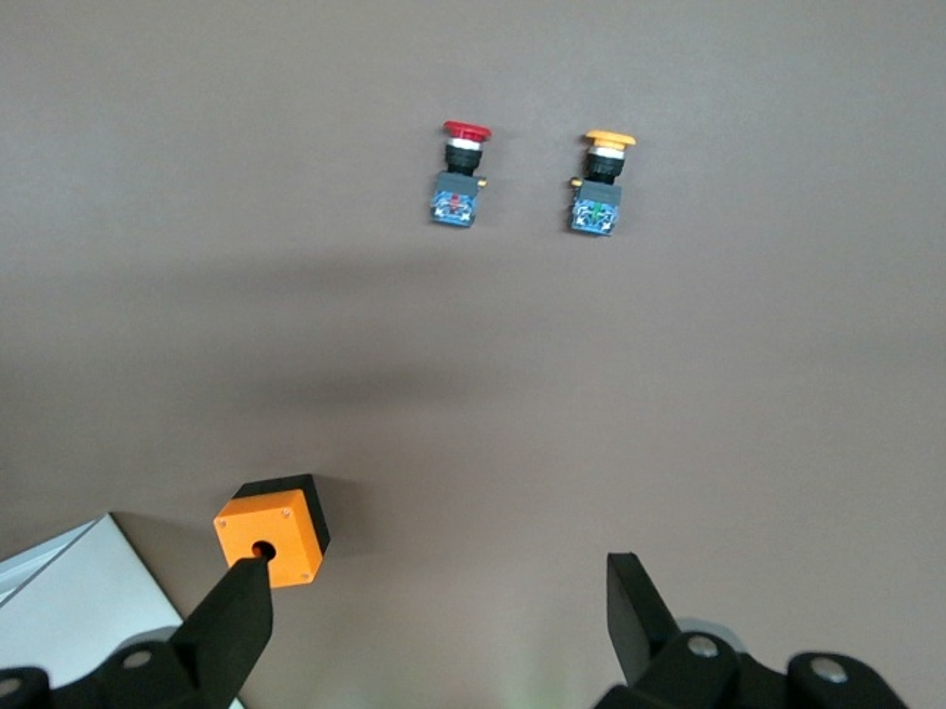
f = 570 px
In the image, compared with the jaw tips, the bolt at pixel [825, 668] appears lower.
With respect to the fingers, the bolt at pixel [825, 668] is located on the right.
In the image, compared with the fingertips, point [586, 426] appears higher.
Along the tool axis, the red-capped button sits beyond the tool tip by 11.7 inches.
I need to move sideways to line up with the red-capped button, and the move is 0.3 inches to the right.
